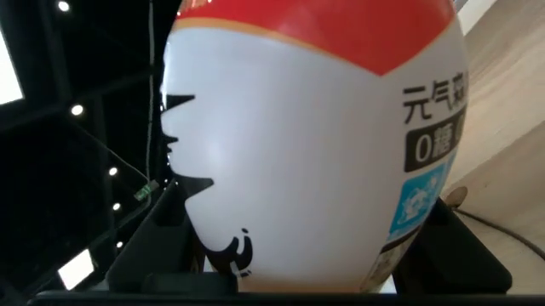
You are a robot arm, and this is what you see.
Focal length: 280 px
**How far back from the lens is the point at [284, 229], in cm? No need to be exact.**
6 cm

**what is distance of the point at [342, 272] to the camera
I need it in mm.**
68 mm

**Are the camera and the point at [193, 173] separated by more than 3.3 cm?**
yes

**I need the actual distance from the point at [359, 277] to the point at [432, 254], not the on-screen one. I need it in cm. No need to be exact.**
2 cm

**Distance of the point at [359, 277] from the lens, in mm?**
71 mm

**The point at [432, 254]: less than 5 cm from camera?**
no

